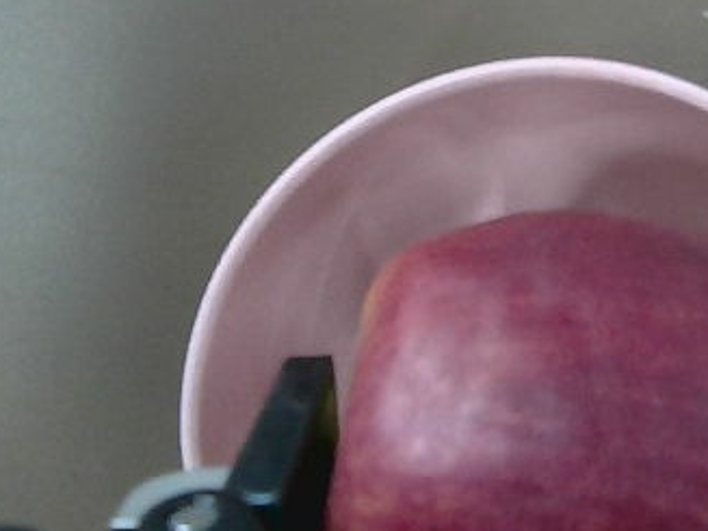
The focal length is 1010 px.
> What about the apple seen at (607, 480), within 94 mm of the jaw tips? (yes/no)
Yes.
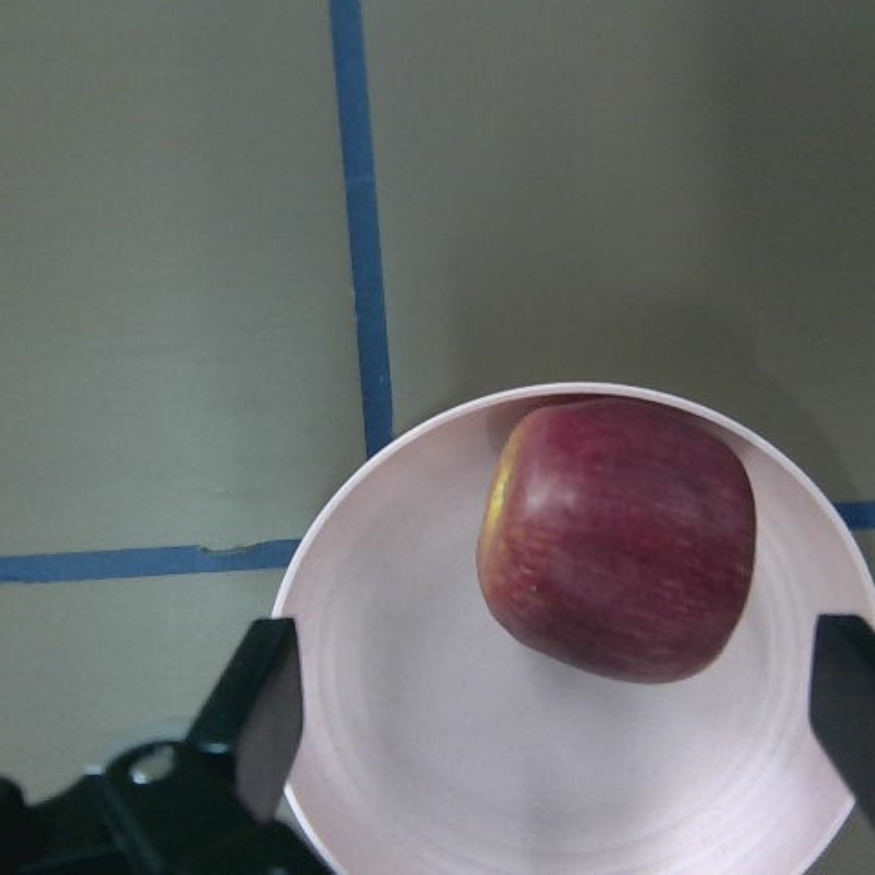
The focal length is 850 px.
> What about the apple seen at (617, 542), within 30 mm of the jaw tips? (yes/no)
No.
